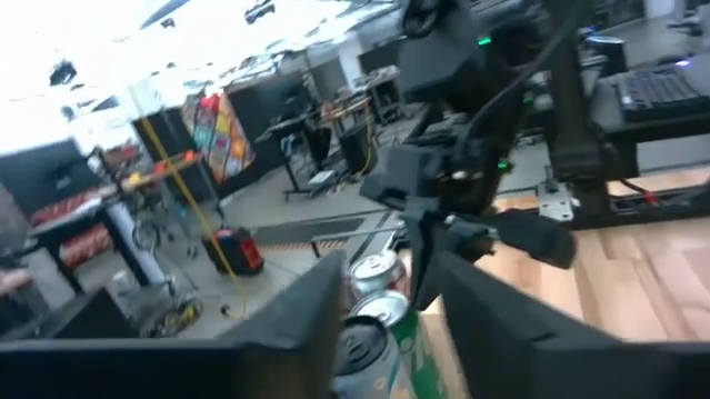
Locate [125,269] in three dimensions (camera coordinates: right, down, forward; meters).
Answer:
(-2.135, 0.650, 3.328)

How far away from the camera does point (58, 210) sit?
2.644m

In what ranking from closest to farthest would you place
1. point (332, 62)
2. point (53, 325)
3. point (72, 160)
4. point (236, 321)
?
point (53, 325) → point (236, 321) → point (72, 160) → point (332, 62)

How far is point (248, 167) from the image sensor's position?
5.250 meters

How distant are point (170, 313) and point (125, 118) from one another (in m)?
2.699

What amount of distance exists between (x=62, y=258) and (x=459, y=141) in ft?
11.052

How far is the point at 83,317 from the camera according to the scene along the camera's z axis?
6.434 ft

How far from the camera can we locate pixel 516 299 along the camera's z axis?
0.237 ft

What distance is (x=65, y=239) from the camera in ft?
8.769

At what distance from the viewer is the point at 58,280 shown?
2.716 meters

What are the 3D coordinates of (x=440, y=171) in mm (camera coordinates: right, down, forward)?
(58, -19, 245)

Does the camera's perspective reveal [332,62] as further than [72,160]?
Yes

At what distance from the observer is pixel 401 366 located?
247 mm

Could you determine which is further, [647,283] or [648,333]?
[647,283]

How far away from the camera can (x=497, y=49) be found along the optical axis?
25.3 cm

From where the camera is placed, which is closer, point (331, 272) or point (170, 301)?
point (331, 272)

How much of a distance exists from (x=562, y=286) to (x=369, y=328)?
38.3 cm

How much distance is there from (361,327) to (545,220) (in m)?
0.146

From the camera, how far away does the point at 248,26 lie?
15.905 ft

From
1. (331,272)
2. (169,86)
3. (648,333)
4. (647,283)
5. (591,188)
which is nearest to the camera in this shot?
(331,272)

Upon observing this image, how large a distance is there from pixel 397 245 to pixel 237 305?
2159 millimetres

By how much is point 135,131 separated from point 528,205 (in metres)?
4.767

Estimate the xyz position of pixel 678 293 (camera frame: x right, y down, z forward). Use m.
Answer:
(0.392, 0.115, 0.426)
